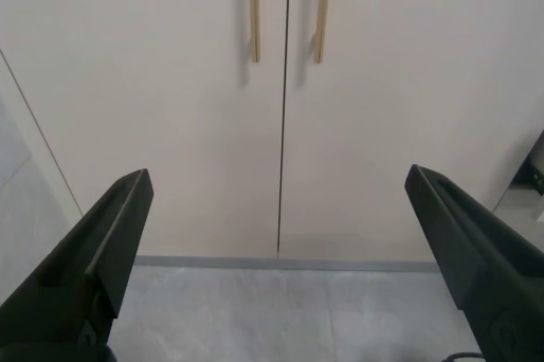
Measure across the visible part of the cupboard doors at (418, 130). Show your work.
True size ≈ 39.1 cm
Endpoints: (285, 130), (542, 130)
Size in the image = 542 − 285 = 257 px
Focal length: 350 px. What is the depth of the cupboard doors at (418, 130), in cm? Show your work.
Distance from the camera = focal length × true size / size in the image = 350 × 39.1 / 257 = 53.2 cm
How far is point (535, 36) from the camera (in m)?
0.424
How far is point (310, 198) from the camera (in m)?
0.628
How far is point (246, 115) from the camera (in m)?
0.514
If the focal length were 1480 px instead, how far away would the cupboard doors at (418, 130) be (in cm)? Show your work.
Distance from the camera = focal length × true size / size in the image = 1480 × 39.1 / 257 = 225.2 cm
